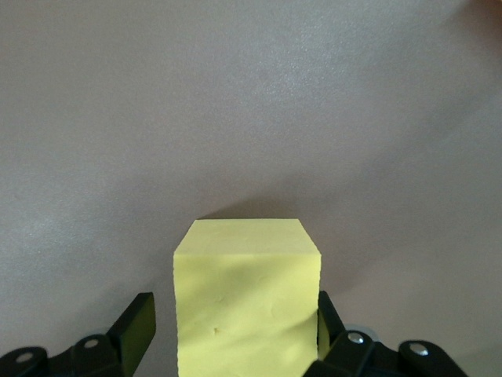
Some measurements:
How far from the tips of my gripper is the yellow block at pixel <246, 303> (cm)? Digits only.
3.9
